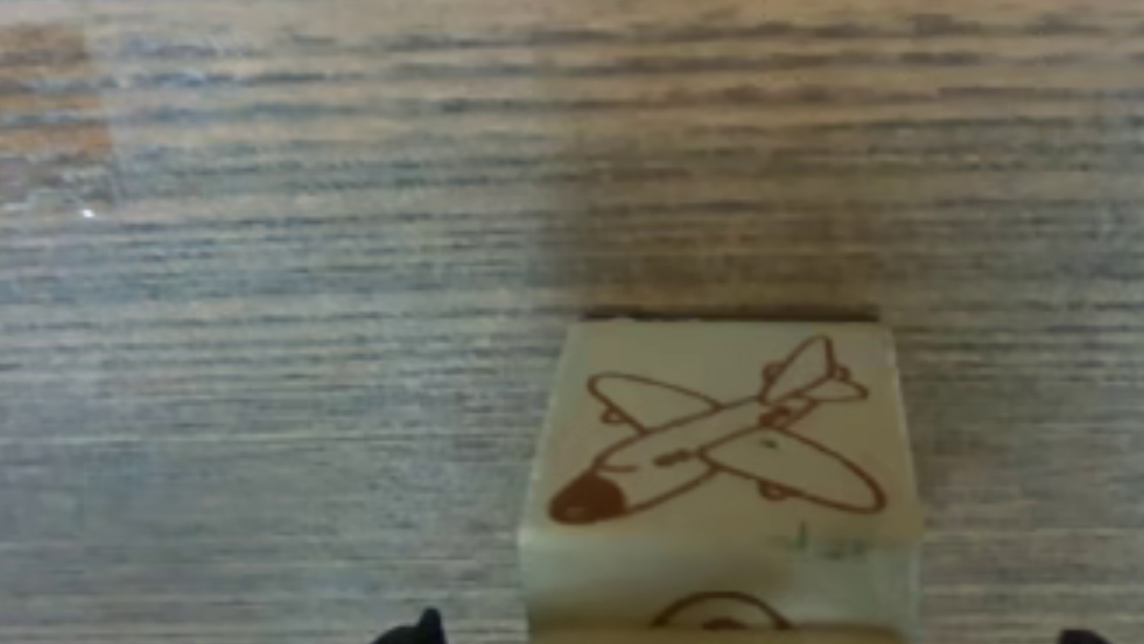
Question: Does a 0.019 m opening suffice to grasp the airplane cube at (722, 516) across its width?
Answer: nope

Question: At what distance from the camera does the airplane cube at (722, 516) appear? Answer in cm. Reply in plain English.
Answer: From the viewpoint of this photo, the airplane cube at (722, 516) is 8.4 cm away.

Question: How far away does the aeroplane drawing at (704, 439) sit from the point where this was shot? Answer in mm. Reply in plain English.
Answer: The distance from the camera to the aeroplane drawing at (704, 439) is 92 mm.

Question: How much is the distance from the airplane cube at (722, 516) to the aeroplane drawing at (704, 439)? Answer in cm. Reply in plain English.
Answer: The segment joining the airplane cube at (722, 516) and the aeroplane drawing at (704, 439) has a length of 0.9 cm.

